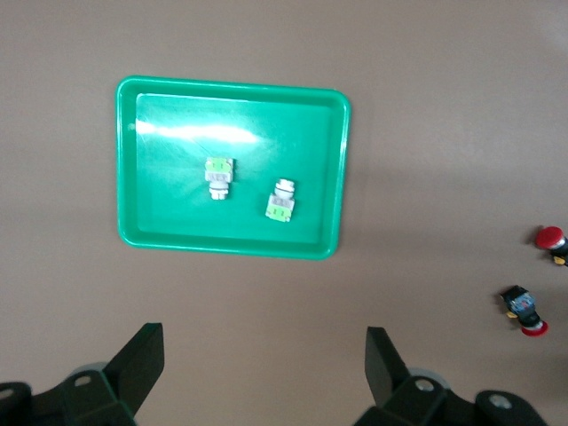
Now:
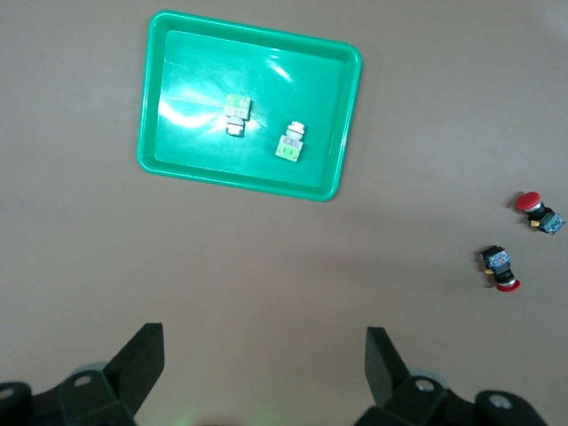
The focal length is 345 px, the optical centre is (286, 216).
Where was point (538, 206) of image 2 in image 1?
[562, 242]
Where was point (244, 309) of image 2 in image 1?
[250, 376]
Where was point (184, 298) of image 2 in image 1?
[185, 370]
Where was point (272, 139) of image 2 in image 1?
[260, 197]
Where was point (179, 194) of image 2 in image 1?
[168, 265]
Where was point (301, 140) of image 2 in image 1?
[292, 198]
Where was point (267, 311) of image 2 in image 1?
[275, 376]
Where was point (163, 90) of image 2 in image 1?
[139, 158]
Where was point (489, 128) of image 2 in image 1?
[498, 161]
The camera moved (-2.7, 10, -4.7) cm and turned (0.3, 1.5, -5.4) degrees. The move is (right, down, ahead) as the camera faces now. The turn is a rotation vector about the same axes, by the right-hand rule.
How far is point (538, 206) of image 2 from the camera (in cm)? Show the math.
Match in image 1: (562, 242)
Lens distortion: small
Corrected for the turn = (562, 242) rotated by (-0.3, -1.5, 5.4) degrees = (544, 268)
Disparity in y = 268 - 206 = 62 px
Pixels from centre = 268 - 216 = 52 px
Depth = (focal length * move down - pixels from centre * move ahead) / disparity = (345 * 10 - 52 * (-4.7)) / 62 = (3450 - (-244.4)) / 62 = 3694.4 / 62 = 59.6 cm
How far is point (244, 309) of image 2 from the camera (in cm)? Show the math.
Match in image 1: (250, 376)
Lens distortion: small
Corrected for the turn = (250, 376) rotated by (-0.3, -1.5, 5.4) degrees = (226, 374)
Disparity in y = 374 - 309 = 65 px
Pixels from centre = 374 - 216 = 158 px
Depth = (focal length * move down - pixels from centre * move ahead) / disparity = (345 * 10 - 158 * (-4.7)) / 65 = (3450 - (-742.6)) / 65 = 4192.6 / 65 = 64.5 cm
